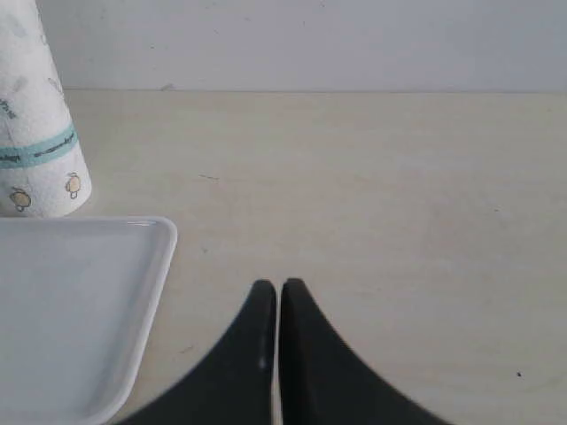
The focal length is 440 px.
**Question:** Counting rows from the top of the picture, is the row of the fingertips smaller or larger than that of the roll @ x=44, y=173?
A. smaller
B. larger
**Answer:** B

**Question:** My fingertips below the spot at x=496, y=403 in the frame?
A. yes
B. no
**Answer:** B

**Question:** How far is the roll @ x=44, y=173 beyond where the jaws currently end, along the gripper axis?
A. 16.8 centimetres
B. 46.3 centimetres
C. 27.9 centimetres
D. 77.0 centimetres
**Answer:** C

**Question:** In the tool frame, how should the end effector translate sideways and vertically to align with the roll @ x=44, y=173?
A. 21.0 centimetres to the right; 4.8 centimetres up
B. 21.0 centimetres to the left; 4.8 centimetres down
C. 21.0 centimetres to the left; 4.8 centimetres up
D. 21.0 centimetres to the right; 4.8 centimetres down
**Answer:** B

